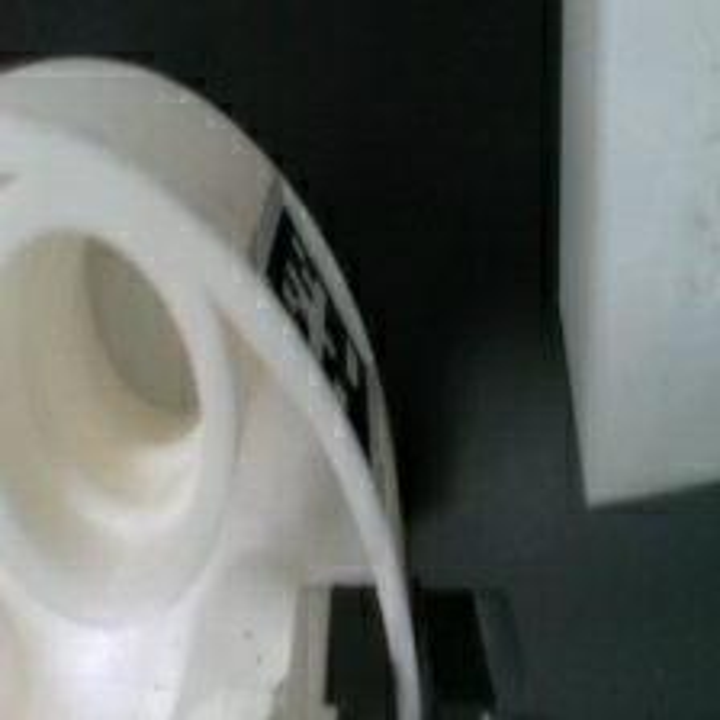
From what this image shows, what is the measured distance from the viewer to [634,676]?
104mm

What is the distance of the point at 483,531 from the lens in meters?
0.096

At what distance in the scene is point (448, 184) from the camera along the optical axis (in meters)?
0.082

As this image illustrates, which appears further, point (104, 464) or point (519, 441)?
point (519, 441)

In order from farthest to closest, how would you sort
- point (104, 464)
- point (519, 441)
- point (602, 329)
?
point (519, 441), point (104, 464), point (602, 329)

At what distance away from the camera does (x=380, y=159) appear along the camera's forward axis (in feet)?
0.265

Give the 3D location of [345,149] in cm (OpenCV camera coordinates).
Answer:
(-0.3, -1.8, 8.0)

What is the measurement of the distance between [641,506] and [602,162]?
0.205 ft

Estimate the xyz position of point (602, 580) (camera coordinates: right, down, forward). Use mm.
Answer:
(46, 25, 99)

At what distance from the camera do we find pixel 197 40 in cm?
7.7

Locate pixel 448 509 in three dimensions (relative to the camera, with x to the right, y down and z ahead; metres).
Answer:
(0.016, 0.016, 0.095)

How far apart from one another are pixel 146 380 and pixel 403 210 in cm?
4.2

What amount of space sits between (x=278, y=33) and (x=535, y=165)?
0.137 feet

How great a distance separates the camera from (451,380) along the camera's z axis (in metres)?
0.089

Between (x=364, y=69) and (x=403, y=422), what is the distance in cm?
3.5

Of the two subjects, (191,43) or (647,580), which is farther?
(647,580)

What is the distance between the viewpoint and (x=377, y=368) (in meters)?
0.088

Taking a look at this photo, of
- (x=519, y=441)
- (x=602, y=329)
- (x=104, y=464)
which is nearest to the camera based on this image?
(x=602, y=329)

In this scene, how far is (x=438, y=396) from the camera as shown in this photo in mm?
90

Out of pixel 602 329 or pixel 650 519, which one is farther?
pixel 650 519

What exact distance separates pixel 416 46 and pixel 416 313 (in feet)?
0.079

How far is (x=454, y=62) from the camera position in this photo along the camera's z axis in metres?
0.078
